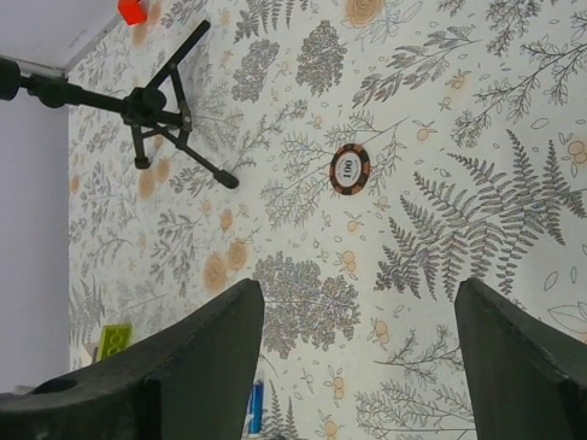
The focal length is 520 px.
- depth from camera for the point at (81, 297)
[A] 0.770 m
[B] 1.520 m
- A
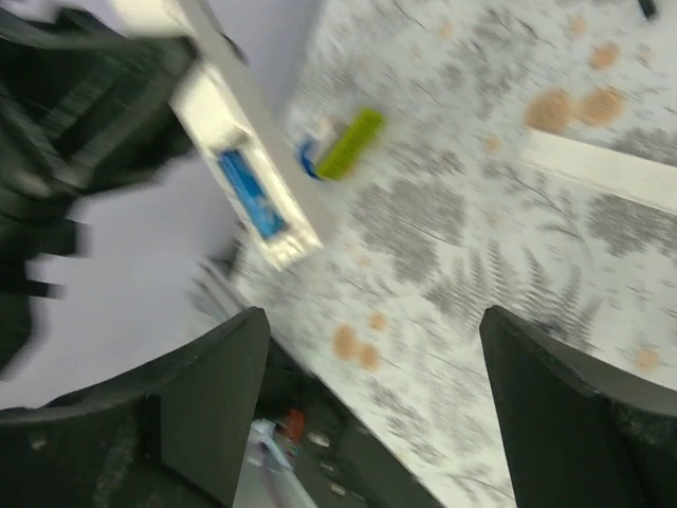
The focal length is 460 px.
- depth from camera for the point at (641, 227)
[A] 0.523 m
[B] 0.294 m
- B
